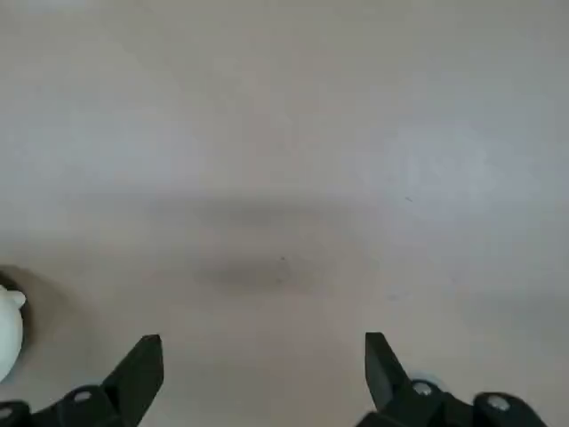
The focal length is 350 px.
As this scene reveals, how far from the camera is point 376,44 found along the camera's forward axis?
0.367 metres

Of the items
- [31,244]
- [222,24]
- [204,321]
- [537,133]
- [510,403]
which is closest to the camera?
[510,403]

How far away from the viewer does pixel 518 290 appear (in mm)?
361

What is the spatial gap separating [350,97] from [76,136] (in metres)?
0.347

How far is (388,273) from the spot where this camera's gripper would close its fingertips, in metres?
0.259

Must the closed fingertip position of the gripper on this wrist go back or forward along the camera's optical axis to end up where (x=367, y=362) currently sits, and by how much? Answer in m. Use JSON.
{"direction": "back", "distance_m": 0.021}

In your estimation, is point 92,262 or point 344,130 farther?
point 92,262

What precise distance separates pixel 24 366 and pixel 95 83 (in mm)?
406

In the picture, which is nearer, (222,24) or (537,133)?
(537,133)

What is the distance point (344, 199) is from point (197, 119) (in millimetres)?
197

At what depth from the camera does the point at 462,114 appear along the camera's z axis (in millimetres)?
357

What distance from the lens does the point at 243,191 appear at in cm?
40.6

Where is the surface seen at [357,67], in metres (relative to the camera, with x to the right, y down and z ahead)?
(0.078, -0.160, 0.372)

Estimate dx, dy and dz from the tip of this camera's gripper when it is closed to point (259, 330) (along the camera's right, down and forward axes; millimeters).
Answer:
(-24, 85, 261)

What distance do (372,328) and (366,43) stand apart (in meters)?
0.316

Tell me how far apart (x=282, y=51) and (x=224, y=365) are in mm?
381

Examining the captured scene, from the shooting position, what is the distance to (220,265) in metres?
0.418

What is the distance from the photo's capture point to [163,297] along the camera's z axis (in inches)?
17.15

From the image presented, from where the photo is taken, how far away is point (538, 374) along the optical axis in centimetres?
36.4

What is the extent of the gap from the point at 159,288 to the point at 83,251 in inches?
4.63

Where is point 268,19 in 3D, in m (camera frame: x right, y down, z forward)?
(-0.020, -0.220, 0.385)

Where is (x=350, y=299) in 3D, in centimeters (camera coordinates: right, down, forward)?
(7.4, 9.6, 39.3)

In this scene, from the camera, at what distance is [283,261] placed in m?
0.404

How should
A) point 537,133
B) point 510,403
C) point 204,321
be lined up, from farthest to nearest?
point 204,321 > point 537,133 > point 510,403

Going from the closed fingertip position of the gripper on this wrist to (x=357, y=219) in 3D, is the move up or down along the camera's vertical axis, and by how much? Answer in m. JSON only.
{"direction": "up", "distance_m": 0.050}

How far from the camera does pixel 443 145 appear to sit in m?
0.363
